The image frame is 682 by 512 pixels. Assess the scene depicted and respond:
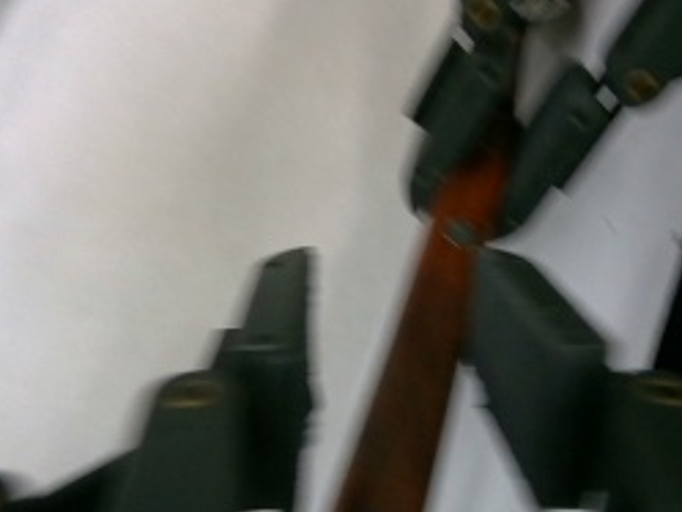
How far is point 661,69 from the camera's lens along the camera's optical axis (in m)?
0.113

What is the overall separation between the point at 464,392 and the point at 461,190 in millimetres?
55

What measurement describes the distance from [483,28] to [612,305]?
8.1 centimetres

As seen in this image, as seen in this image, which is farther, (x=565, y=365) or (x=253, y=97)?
(x=253, y=97)

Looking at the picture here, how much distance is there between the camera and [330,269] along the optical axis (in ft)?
0.549

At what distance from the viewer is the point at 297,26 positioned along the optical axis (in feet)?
0.623

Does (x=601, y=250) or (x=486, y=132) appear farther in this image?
(x=601, y=250)

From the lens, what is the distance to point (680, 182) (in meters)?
0.161

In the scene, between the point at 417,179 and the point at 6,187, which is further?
the point at 6,187

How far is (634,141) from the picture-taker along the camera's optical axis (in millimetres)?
166

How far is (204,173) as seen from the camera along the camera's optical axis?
0.591 feet

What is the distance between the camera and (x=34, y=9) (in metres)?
0.205

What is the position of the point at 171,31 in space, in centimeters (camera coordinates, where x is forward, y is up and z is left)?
(19.5, 7.4, 5.6)

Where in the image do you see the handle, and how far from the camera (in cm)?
(423, 368), 11.3 cm

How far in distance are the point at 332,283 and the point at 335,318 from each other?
10mm

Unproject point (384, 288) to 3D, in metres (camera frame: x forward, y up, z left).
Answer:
(0.164, -0.009, -0.012)

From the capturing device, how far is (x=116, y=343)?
16.9 centimetres

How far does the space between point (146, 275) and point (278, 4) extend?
0.317 ft
